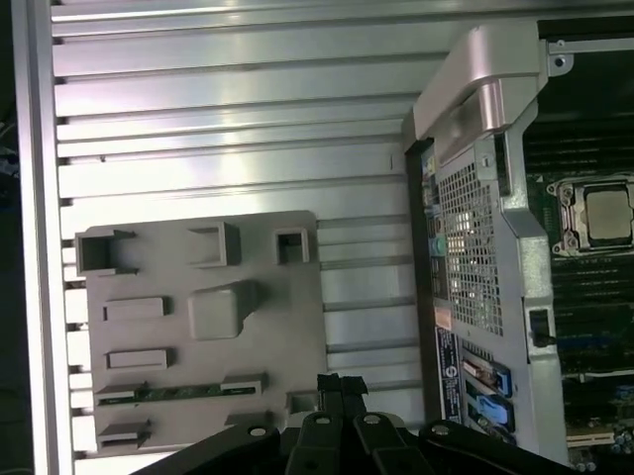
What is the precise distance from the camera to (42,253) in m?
0.371

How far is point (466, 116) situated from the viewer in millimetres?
252

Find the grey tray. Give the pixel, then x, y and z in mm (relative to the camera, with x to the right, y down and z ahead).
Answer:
[288, 328], at (-25, 79, 365)

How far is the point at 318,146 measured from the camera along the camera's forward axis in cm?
37.9

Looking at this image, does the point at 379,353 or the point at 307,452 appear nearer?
the point at 307,452

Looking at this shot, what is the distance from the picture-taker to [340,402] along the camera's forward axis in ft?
0.444

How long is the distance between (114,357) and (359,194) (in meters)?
0.270

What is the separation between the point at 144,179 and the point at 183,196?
0.136 ft

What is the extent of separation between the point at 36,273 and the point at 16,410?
1175 mm

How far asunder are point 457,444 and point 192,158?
34.2 centimetres

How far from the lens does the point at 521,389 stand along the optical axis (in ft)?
0.703

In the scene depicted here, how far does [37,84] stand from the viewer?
378 millimetres

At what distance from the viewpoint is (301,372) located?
36.4 centimetres

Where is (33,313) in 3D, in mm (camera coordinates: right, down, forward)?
(-266, 66, 366)

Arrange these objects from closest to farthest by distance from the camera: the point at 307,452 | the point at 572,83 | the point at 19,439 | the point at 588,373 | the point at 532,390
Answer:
the point at 307,452
the point at 532,390
the point at 572,83
the point at 588,373
the point at 19,439

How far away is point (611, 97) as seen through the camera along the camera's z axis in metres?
0.317

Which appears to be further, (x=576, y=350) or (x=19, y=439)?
(x=19, y=439)

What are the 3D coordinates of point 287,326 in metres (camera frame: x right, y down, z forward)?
(-0.026, 0.077, 0.365)
